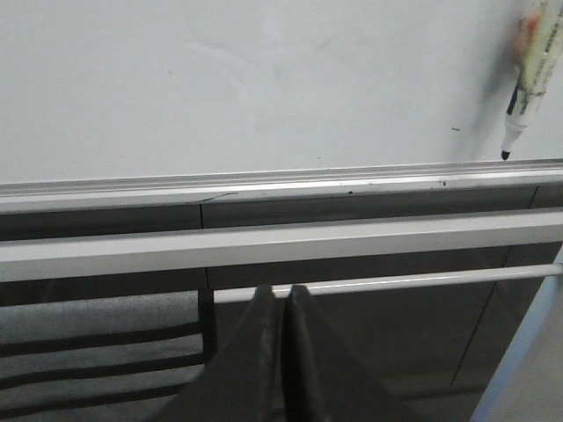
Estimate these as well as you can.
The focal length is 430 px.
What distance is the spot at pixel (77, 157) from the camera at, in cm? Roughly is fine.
25 cm
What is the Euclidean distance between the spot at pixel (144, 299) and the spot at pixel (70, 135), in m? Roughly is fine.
0.13 m
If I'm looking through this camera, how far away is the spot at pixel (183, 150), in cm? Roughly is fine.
25 cm
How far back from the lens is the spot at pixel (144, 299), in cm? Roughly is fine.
32 cm
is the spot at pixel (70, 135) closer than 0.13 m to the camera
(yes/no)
no
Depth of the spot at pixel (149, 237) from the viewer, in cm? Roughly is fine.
29 cm
